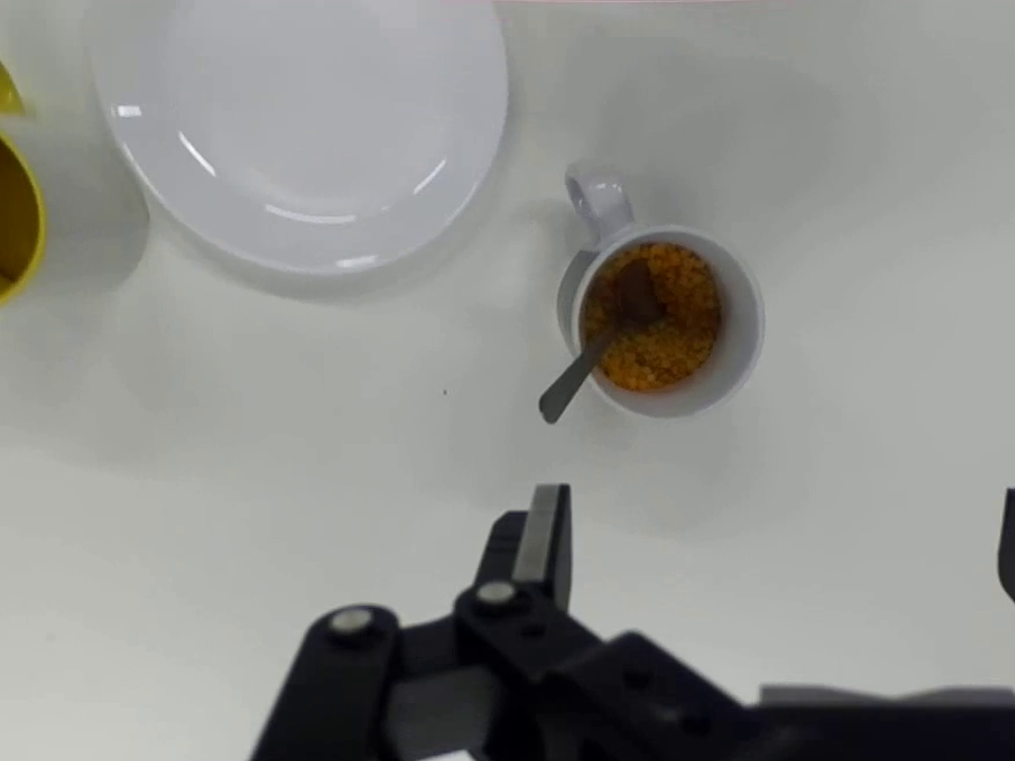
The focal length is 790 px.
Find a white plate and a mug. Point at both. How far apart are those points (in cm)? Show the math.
White plate: at (307, 113), depth ≈ 39.5 cm
Mug: at (4, 186), depth ≈ 37.7 cm
Difference across the image ≈ 14.3 cm
Depth difference = 39.5 - 37.7 = 1.8 cm
Total distance = √(difference across the image² + depth difference²) = √(14.3² + 1.8²) = 14.4 cm
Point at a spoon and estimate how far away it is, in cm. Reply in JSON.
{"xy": [641, 310], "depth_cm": 40.2}
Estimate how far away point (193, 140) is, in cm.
38.7
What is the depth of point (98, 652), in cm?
44.2
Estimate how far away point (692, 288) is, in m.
0.41
